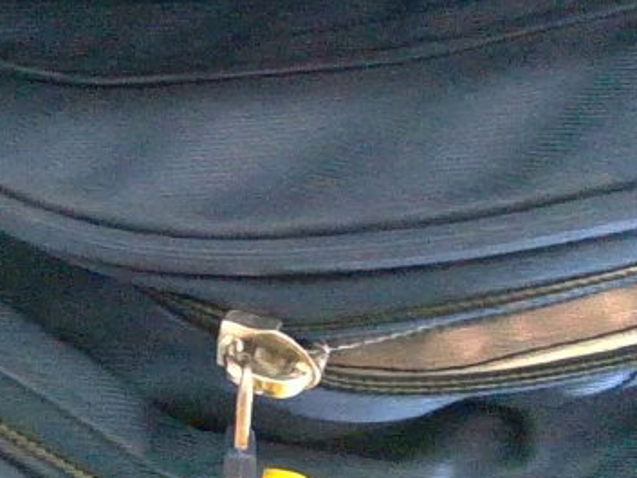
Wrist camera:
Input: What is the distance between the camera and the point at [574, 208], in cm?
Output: 10.9 cm
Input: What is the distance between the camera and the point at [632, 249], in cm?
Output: 11.7 cm
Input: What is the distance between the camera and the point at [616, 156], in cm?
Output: 11.2 cm
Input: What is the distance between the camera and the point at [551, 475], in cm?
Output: 16.4 cm
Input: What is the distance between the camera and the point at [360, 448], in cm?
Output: 15.0 cm
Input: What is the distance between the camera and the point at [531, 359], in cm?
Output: 12.6 cm
